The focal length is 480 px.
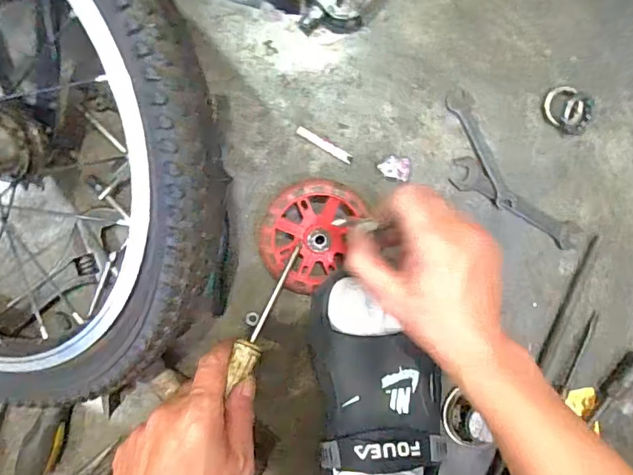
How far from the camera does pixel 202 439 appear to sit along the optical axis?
0.314 m

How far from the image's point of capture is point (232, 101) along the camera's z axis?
427mm

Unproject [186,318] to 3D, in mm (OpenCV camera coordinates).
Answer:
(-119, 75, 442)

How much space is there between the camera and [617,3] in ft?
1.400

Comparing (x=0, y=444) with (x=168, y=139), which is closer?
(x=168, y=139)

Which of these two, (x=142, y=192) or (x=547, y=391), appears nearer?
(x=142, y=192)

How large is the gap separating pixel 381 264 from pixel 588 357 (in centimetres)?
29.1

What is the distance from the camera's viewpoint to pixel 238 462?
1.045ft

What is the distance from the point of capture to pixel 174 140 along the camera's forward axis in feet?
0.812

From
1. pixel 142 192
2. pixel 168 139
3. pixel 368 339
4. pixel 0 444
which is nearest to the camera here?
pixel 168 139

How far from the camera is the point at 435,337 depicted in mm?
321

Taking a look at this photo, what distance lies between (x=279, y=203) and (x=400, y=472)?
0.803ft

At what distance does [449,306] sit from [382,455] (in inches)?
5.45

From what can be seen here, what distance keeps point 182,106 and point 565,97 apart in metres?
0.353

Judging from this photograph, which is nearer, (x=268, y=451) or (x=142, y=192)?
(x=142, y=192)

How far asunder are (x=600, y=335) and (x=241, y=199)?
0.384 m

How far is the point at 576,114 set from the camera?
1.428 ft

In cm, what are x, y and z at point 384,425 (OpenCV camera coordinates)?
(5.5, 15.1, 38.1)

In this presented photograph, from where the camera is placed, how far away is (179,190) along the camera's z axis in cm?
25.5

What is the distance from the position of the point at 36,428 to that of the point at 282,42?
1.329ft

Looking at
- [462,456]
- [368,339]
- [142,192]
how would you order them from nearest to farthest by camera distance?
[142,192], [368,339], [462,456]

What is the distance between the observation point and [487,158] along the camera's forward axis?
0.444 meters

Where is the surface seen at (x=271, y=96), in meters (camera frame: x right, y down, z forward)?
(-0.040, -0.126, 0.428)
